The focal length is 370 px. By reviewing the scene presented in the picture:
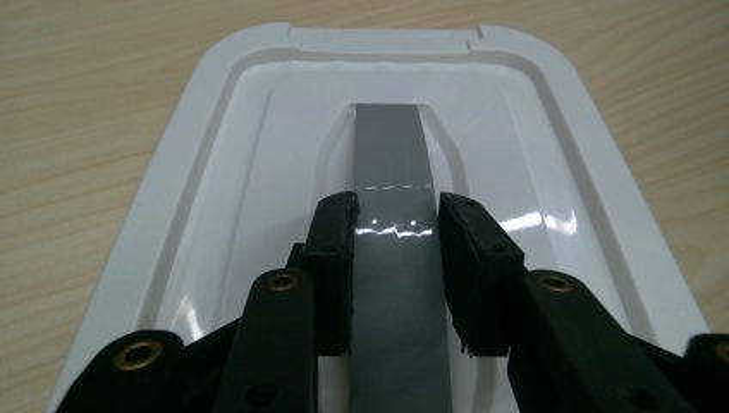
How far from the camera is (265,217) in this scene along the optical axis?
0.155 meters

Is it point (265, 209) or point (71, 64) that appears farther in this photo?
point (71, 64)

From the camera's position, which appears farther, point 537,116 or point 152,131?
point 537,116

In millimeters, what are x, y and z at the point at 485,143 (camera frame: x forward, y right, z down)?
(181, 59, -31)

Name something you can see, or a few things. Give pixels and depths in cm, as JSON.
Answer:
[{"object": "grey raised handle strip", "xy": [394, 172], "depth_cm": 12.5}]

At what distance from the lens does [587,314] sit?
0.061m

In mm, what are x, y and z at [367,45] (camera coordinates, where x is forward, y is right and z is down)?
(199, 1, -86)

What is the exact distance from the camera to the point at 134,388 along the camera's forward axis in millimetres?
50

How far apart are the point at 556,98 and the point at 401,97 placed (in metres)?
0.081

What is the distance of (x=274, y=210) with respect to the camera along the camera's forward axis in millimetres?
157

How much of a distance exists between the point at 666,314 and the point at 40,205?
0.833 ft

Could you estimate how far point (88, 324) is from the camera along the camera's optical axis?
0.128m

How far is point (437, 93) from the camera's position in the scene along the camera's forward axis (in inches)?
7.59

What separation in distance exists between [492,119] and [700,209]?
0.339ft

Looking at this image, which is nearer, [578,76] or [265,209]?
[265,209]

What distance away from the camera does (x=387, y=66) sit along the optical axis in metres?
0.199

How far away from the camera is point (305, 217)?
0.156 metres

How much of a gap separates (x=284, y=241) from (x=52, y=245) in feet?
0.293
